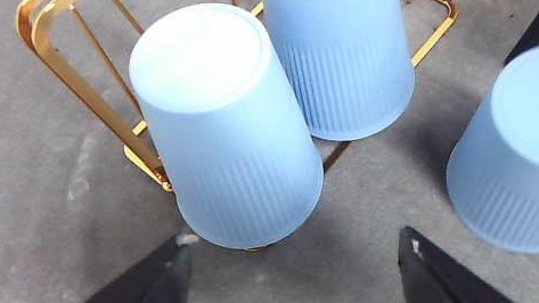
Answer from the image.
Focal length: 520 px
Query: Please estimate the fingertips' distance from the blue cup at (242, 160). (in mm) Answer in a sentence.
Result: The blue cup at (242, 160) is 94mm away.
